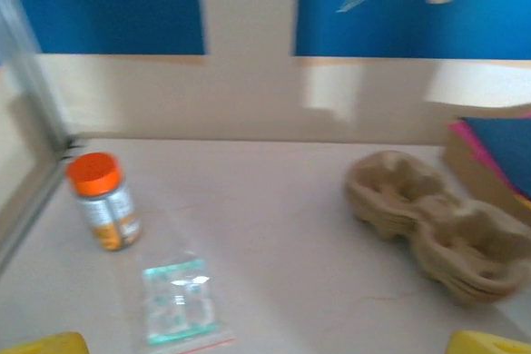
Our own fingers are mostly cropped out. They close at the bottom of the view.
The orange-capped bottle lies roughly 32.5 cm from the fingertips.
